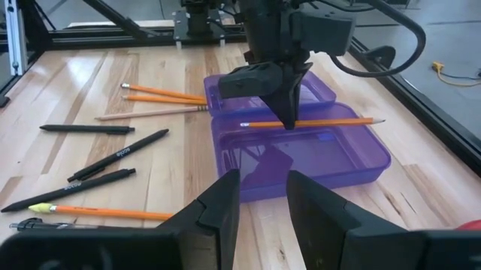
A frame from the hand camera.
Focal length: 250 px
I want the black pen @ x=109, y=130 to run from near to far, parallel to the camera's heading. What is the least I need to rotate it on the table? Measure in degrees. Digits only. 89
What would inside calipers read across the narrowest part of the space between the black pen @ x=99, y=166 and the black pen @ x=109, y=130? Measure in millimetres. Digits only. 55
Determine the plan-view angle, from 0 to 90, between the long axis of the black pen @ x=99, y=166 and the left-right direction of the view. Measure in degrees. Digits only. 26
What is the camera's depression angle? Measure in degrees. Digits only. 44
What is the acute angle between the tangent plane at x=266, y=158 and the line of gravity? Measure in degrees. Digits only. 90
